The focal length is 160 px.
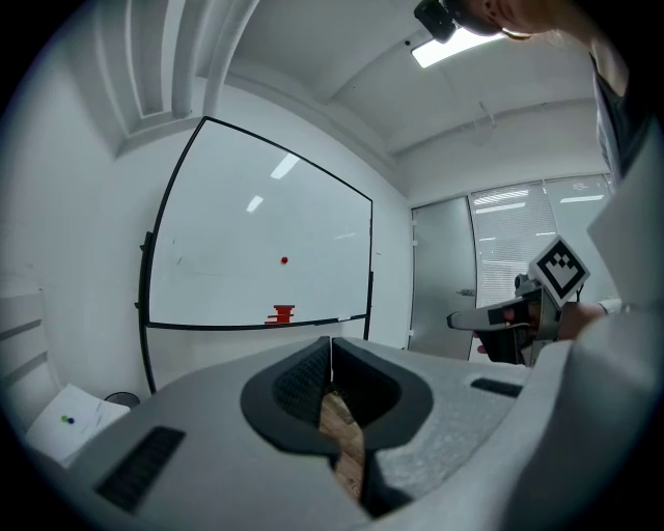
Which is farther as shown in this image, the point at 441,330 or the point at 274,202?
the point at 441,330

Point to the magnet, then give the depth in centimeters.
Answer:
(284, 261), 70.2 centimeters

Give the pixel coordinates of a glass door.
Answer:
[446,274]

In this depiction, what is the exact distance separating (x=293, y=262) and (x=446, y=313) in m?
2.15

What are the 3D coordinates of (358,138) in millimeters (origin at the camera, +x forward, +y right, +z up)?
(1885, 397, 1814)

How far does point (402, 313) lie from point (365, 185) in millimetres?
1755

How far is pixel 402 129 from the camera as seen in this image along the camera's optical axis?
6.683 ft

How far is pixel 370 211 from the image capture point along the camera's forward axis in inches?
45.93

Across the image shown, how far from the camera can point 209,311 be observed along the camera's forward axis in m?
0.48

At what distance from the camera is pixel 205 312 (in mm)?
476

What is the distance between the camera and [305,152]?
1.15 meters

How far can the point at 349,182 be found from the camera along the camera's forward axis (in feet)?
4.83

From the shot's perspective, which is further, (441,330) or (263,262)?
(441,330)

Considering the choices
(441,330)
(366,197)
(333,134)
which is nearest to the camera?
(366,197)

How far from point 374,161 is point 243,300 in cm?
252.1

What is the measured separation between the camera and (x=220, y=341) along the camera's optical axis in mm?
723

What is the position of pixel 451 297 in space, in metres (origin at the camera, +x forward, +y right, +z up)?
(1.772, 1.624, -0.452)

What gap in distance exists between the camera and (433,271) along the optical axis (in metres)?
2.04

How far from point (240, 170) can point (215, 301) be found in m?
0.56
